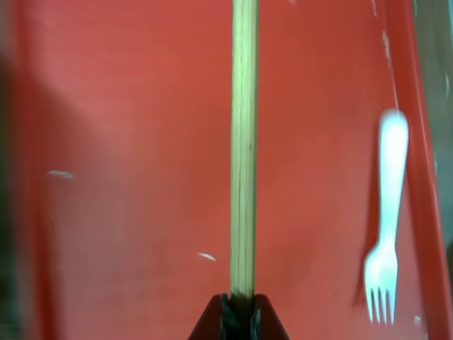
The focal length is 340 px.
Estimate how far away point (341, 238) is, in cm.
26.9
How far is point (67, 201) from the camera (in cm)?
24.7
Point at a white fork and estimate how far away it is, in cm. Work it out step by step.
Position in the image: (385, 212)
Endpoints: (377, 322), (393, 110)
Size in the image = sqrt((393 - 377)^2 + (322 - 110)^2) = 213 px
True size: about 17.0 cm
Distance = focal length * true size / size in the image = 340 * 17.0 / 213 = 27.1 cm
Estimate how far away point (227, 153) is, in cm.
26.2
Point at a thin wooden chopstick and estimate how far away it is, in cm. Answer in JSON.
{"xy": [242, 138], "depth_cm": 9.8}
